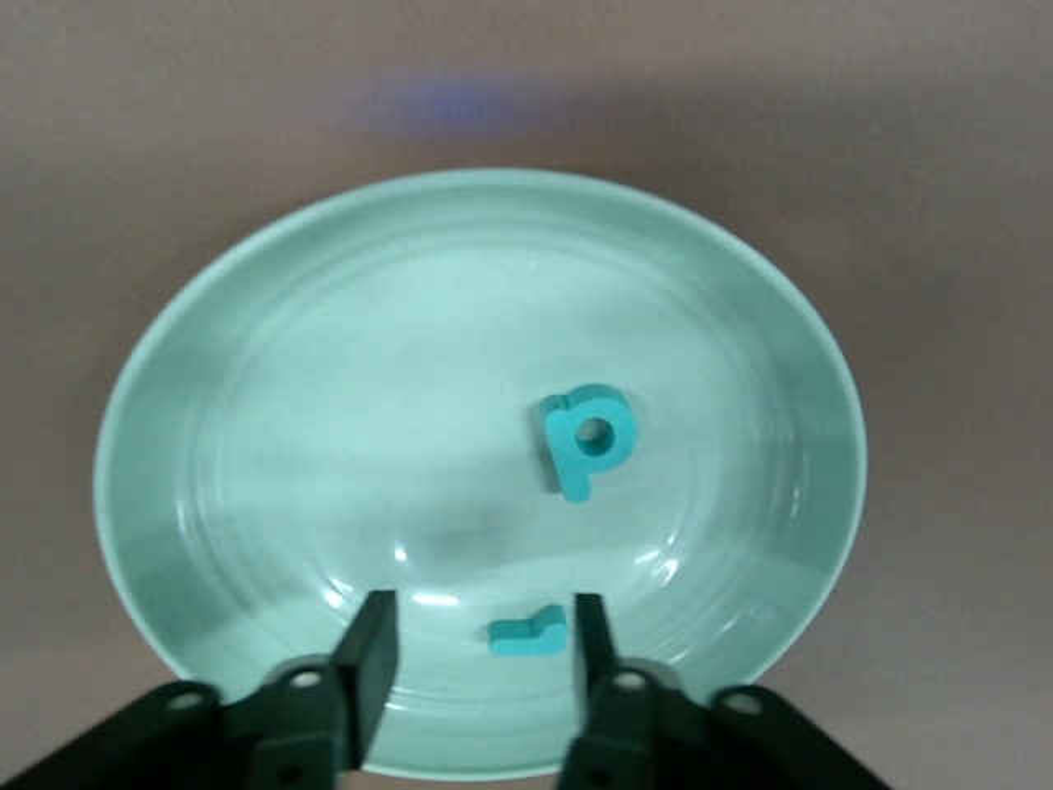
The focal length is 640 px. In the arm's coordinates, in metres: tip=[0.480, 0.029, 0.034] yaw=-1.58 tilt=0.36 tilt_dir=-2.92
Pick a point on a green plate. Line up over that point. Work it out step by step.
Green plate: pixel (231, 397)
Spot straight below the gripper: (484, 542)
Gap right in the image ~ -0.062 m
Gap up in the image ~ 0.055 m
Image right, in the arm's axes = (cos(yaw), sin(yaw)) = (cos(-1.58), sin(-1.58)) = (-0.009, -1.000)
Image up, in the arm's axes = (-sin(yaw), cos(yaw)) = (1.000, -0.009)
Move = gap right * image right + gap up * image up = -0.062 * (-0.009, -1.000) + 0.055 * (1.000, -0.009) = (0.056, 0.062) m
New position = tip + move = (0.480, 0.029) + (0.056, 0.062) = (0.536, 0.091) m
Length of the move = sqrt(0.056**2 + 0.062**2) = 0.084 m
Lined up to begin with (within 0.02 m)? 0.084 >= 0.02, so no
